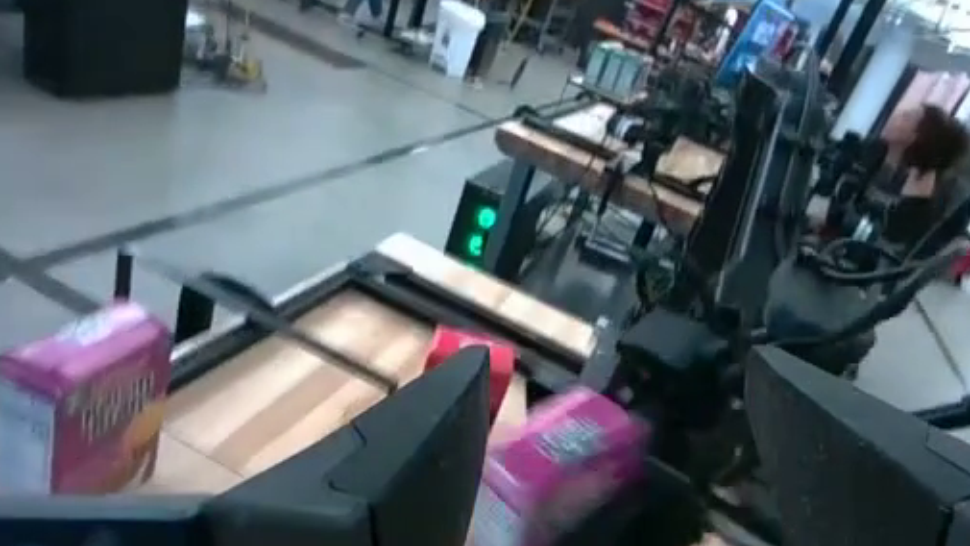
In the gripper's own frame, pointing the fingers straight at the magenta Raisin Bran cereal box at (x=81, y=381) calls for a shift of 0.261 m left and 0.107 m down.
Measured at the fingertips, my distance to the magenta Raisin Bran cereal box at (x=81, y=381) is 0.334 m.
